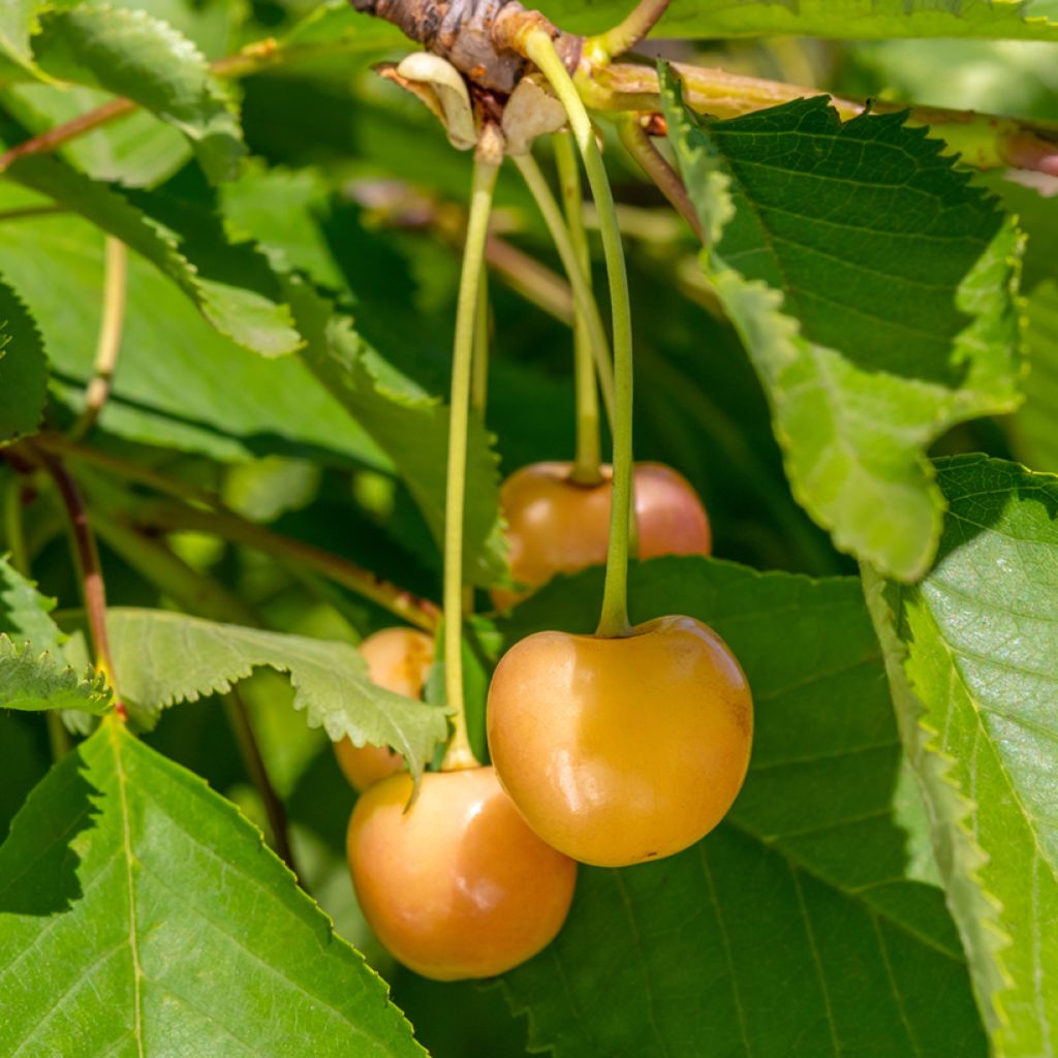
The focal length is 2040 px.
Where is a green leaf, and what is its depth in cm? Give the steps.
Position in the image: (856, 304)
Endpoints: (788, 104), (928, 566)
Span in the image = √((928 - 788)² + (566 - 104)²) = 483 px
Actual span ≈ 3.6 cm
Depth = focal length × actual span / span in the image = 2040 × 3.6 / 483 = 15.2 cm
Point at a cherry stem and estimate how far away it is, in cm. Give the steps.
Position in the image: (458, 454)
Endpoints: (449, 767), (479, 149)
Span in the image = √((479 - 449)² + (767 - 149)²) = 619 px
Actual span ≈ 5.6 cm
Depth = focal length × actual span / span in the image = 2040 × 5.6 / 619 = 18.5 cm
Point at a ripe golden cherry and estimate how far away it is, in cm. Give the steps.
Position in the image: (621, 738)
Endpoints: (490, 750), (752, 724)
Span in the image = √((752 - 490)² + (750 - 724)²) = 263 px
Actual span ≈ 2.1 cm
Depth = focal length × actual span / span in the image = 2040 × 2.1 / 263 = 16.3 cm
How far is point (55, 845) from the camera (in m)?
0.184
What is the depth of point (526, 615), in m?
0.207
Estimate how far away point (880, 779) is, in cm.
18.9
